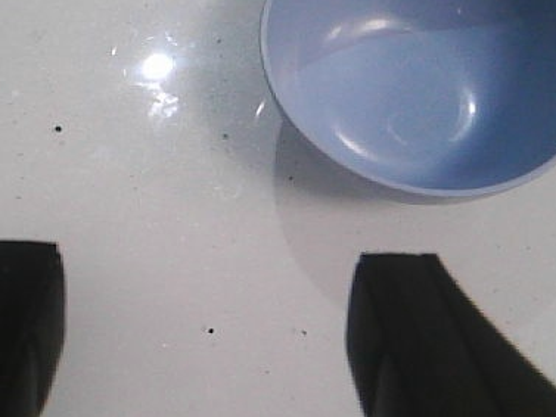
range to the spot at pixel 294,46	332 mm
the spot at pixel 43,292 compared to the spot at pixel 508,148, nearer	the spot at pixel 43,292
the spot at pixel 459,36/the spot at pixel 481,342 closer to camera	the spot at pixel 481,342
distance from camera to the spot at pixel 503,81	335 mm
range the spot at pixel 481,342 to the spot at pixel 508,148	234 mm
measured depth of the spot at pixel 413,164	334 mm
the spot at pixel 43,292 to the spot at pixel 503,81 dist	279 mm
